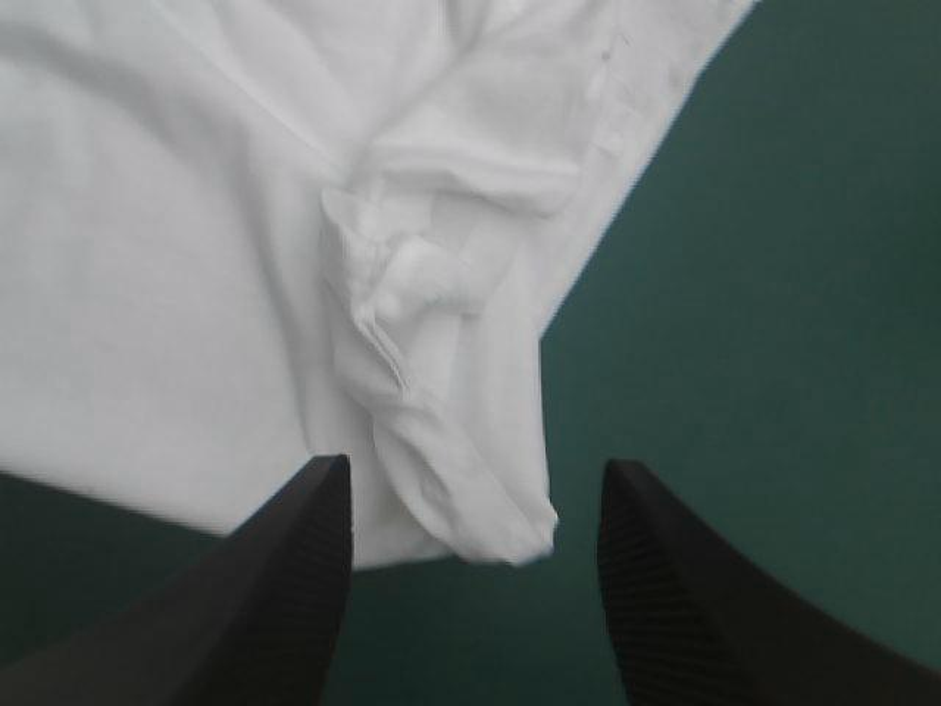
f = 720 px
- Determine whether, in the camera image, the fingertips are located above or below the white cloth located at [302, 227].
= below
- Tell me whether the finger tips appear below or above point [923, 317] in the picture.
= below
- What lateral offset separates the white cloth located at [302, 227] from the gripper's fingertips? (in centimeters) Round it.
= left 7
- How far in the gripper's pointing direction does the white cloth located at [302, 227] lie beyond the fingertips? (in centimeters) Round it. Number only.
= 20
